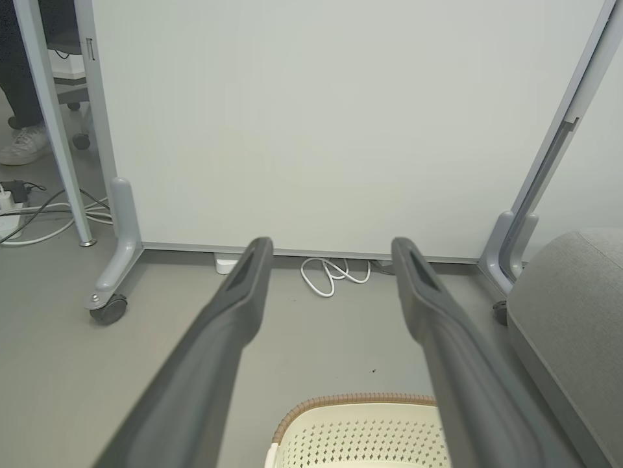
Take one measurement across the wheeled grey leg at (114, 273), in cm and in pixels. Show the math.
True size ≈ 27.5 cm
Edges: (104, 323), (131, 192)
Size in pixels = √((131 - 104)² + (323 - 192)²) = 134 px
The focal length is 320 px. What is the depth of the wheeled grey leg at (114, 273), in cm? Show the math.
Depth = focal length · true size / size in pixels = 320 · 27.5 / 134 = 65.7 cm
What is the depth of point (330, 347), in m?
0.666
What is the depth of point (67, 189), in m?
0.751
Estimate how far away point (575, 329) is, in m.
0.510
